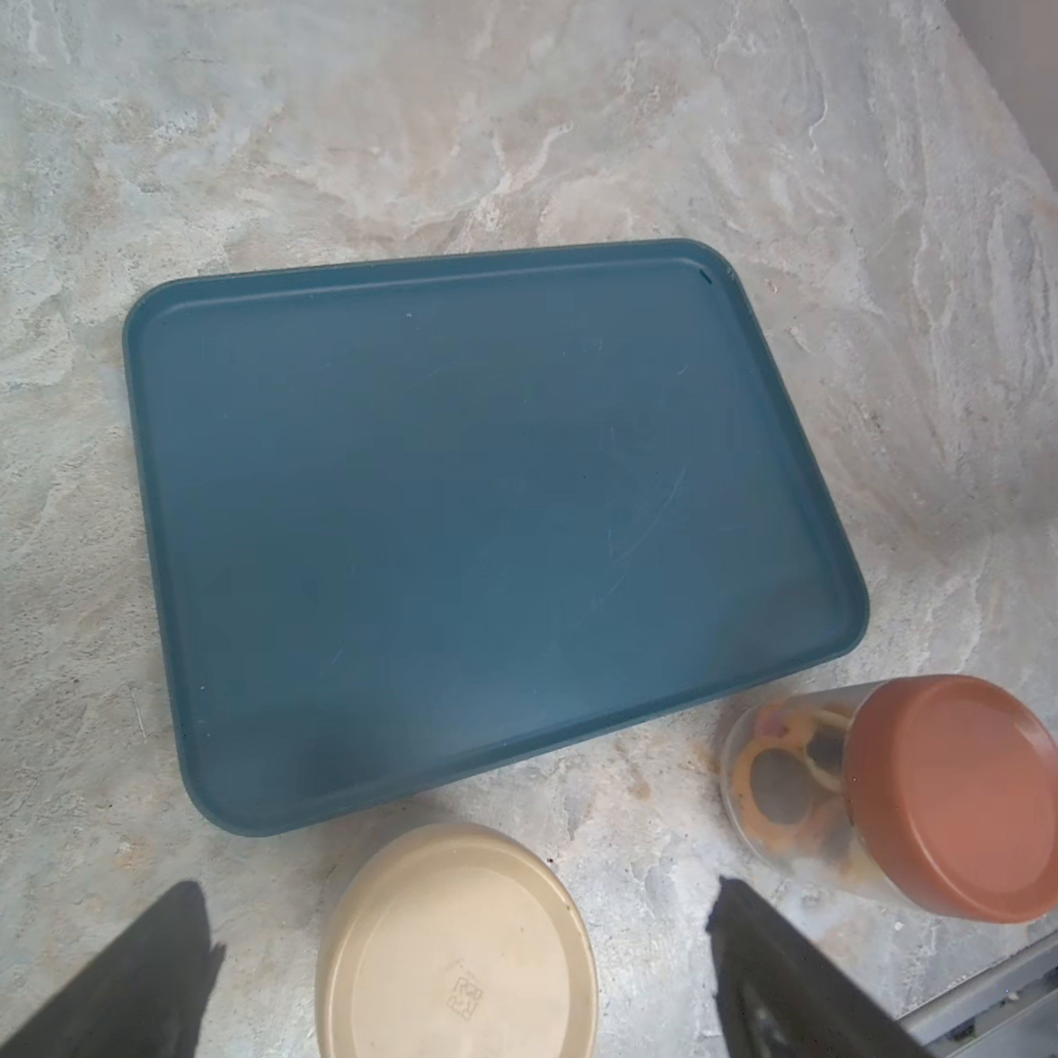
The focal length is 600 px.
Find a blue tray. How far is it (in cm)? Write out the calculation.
Pixel: (498, 532)
Opposite edges: (153, 567), (818, 470)
Size in the image = √((818 - 153)² + (567 - 470)²) = 672 px
Physical size ≈ 37.5 cm
Depth = focal length × physical size / size in the image = 600 × 37.5 / 672 = 33.5 cm
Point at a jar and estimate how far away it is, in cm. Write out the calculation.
Pixel: (899, 789)
Opposite edges: (880, 899), (928, 676)
Size in the image = √((928 - 880)² + (899 - 676)²) = 228 px
Physical size ≈ 8.5 cm
Depth = focal length × physical size / size in the image = 600 × 8.5 / 228 = 22.4 cm
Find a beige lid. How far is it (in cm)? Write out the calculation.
Pixel: (456, 973)
Opposite edges: (322, 946), (589, 946)
Size in the image = 589 - 322 = 267 px
Physical size ≈ 7.5 cm
Depth = focal length × physical size / size in the image = 600 × 7.5 / 267 = 16.9 cm
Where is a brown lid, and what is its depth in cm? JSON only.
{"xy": [959, 789], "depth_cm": 22.9}
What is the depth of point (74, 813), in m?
0.25
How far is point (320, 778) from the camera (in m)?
0.27
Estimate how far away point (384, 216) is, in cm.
36.1
